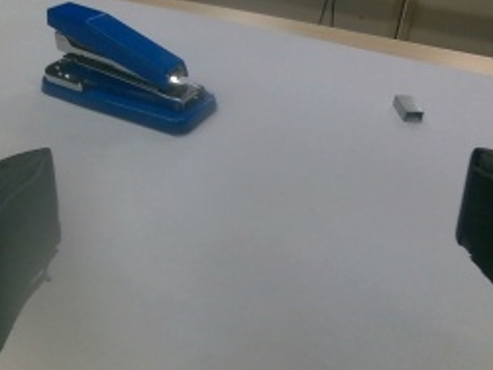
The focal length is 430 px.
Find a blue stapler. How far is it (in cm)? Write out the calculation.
Location: (118, 75)
Edges: (113, 115), (140, 33)
Size in pixels = √((140 - 113)² + (115 - 33)²) = 86 px
Actual size ≈ 6.0 cm
Depth = focal length × actual size / size in pixels = 430 × 6.0 / 86 = 30.0 cm
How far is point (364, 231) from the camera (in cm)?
21.0
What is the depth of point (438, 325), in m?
0.168
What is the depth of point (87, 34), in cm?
29.5
